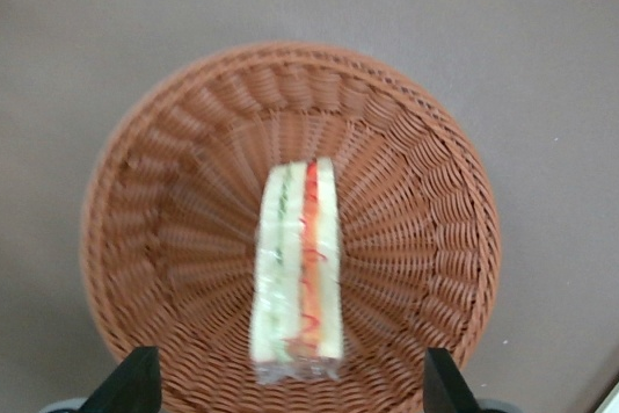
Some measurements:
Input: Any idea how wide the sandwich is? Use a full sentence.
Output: A gripper closing on the sandwich needs an opening of about 5.1 cm.
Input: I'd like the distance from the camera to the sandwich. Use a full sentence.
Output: The estimated depth of the sandwich from the camera is 26.0 cm.
